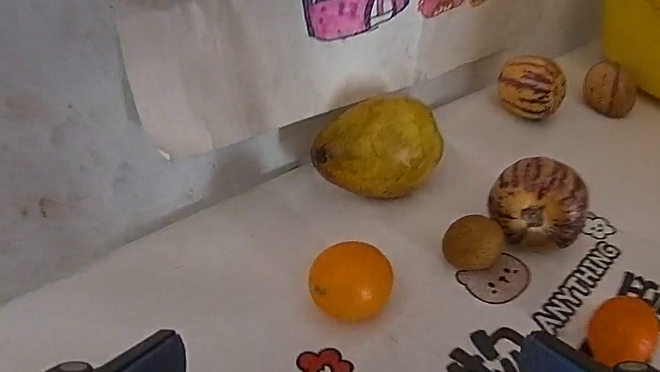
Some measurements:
(1) For a two-finger grasp, how wide is the small orange at [349, 278]? [centimetres]
Solution: It's about 3.4 centimetres across.
(2) How much is the width of the large yellow-green fruit at [380, 149]? [centimetres]
Solution: The large yellow-green fruit at [380, 149]: about 7.1 centimetres.
(3) Please give distance of the small orange at [349, 278] from the large yellow-green fruit at [380, 149]. [centimetres]
Solution: Roughly 7.9 centimetres.
(4) The large yellow-green fruit at [380, 149] vs the striped fruit at [530, 82], which is nearer the lens?
Solution: The large yellow-green fruit is closer.
